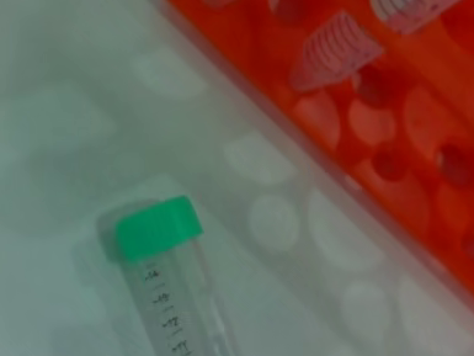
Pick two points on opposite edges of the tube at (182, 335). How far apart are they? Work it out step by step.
True size ≈ 2.2 cm
Edge pixels: (152, 346), (226, 321)
Size in pixels = √((226 - 152)² + (346 - 321)²) = 78 px
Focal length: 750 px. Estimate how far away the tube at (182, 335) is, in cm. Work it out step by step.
Distance from the camera = focal length · true size / size in pixels = 750 · 2.2 / 78 = 21.2 cm
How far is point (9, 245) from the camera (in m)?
0.19
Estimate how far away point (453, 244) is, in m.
0.22
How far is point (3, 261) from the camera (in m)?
0.18
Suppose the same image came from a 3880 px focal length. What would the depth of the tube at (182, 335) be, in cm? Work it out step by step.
Distance from the camera = focal length · true size / size in pixels = 3880 · 2.2 / 78 = 109.4 cm
